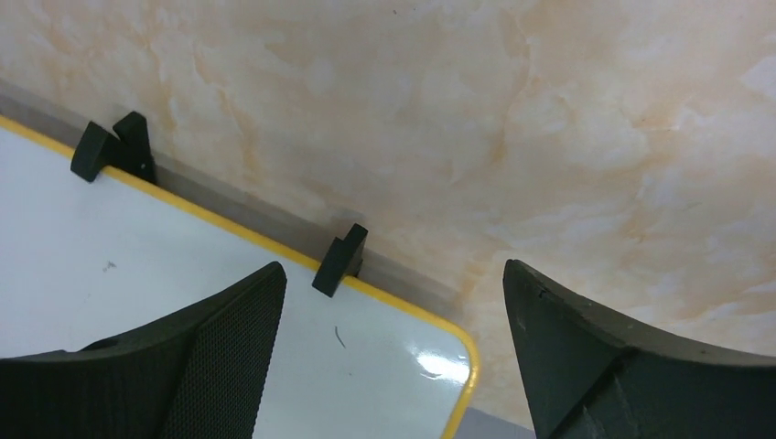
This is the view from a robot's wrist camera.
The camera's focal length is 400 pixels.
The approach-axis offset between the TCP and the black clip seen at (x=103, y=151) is 8.0 cm.
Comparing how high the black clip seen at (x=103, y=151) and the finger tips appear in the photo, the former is higher.
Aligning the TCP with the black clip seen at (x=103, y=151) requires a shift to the left.
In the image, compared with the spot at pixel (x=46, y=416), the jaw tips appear higher.
